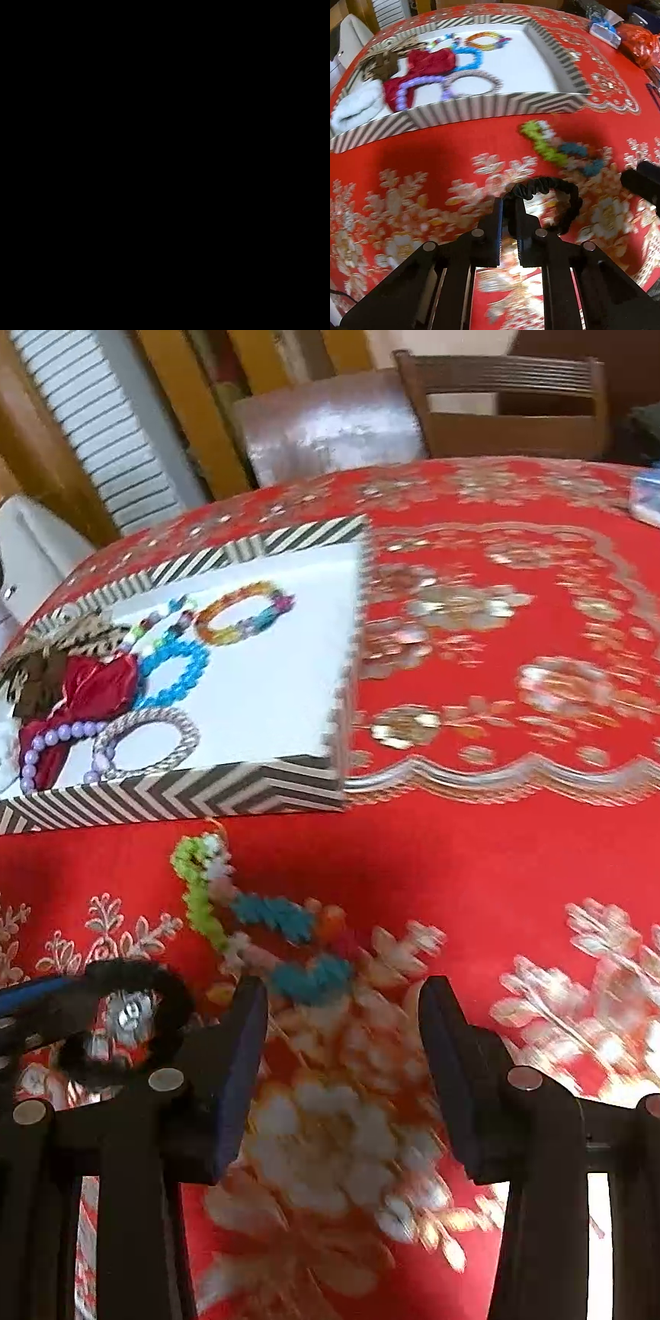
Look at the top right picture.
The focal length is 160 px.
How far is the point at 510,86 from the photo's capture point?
0.168 metres

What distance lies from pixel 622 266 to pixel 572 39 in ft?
1.438

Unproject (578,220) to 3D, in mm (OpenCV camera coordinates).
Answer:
(78, 52, 126)

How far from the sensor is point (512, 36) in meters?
0.212

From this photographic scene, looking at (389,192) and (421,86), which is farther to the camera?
(421,86)

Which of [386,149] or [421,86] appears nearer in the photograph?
[386,149]

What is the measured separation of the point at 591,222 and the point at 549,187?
60 millimetres

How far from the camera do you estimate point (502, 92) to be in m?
0.164

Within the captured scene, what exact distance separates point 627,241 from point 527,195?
141 mm

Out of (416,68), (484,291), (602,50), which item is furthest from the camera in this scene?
(602,50)

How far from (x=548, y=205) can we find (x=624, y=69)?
393mm

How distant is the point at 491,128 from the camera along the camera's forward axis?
151mm

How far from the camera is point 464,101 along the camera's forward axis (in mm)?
119

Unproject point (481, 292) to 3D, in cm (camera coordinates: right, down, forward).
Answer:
(-1.4, 11.1, 10.4)

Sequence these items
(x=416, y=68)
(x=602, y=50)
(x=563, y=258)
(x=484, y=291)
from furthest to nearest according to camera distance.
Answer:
(x=602, y=50) → (x=416, y=68) → (x=484, y=291) → (x=563, y=258)

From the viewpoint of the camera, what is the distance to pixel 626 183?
90 mm

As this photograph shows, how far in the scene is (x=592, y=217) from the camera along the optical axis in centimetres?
12.7

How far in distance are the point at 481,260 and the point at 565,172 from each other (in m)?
0.113

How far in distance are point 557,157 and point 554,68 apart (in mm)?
135

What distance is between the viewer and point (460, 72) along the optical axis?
0.546 feet

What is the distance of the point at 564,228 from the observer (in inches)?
4.71

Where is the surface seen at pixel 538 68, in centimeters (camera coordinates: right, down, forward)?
(5.9, -13.6, 18.3)
